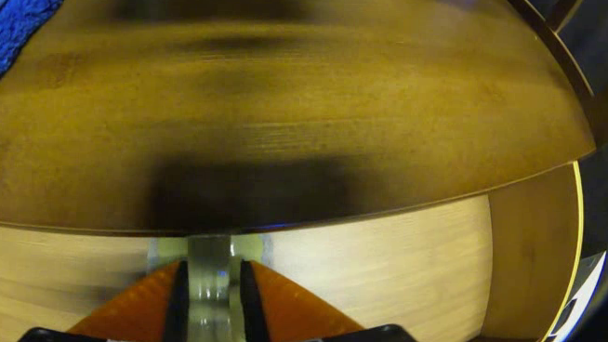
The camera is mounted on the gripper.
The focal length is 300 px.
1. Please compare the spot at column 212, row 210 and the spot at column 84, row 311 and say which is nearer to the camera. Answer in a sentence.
When the spot at column 212, row 210 and the spot at column 84, row 311 are compared by distance to the camera, the closer is the spot at column 212, row 210.
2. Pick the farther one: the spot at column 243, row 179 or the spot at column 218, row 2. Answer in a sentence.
Of the pair the spot at column 243, row 179 and the spot at column 218, row 2, the one farther out is the spot at column 218, row 2.
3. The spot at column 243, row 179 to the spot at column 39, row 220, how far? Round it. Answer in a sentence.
From the spot at column 243, row 179 to the spot at column 39, row 220 it is 6 centimeters.
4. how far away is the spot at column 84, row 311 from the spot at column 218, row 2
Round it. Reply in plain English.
Straight-line distance, the spot at column 218, row 2 to the spot at column 84, row 311: 23 centimeters.
